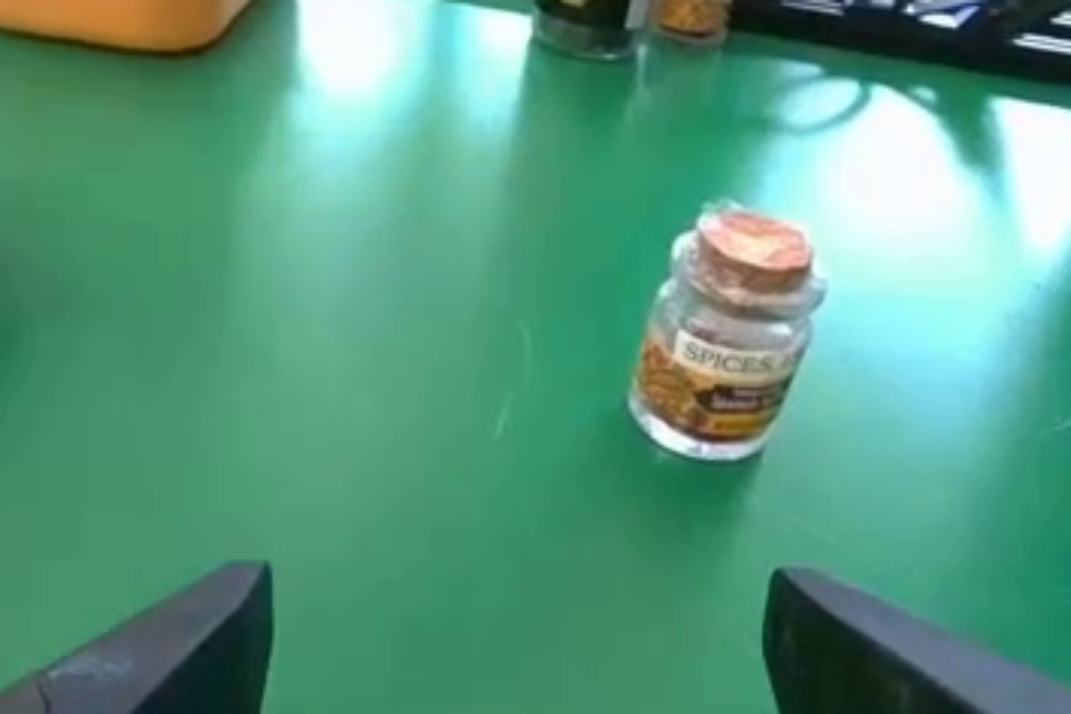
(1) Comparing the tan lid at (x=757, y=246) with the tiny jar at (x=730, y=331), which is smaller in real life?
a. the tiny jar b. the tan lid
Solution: b.
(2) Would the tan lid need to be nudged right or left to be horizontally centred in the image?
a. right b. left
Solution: b.
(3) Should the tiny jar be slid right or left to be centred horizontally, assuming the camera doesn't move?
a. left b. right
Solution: a.
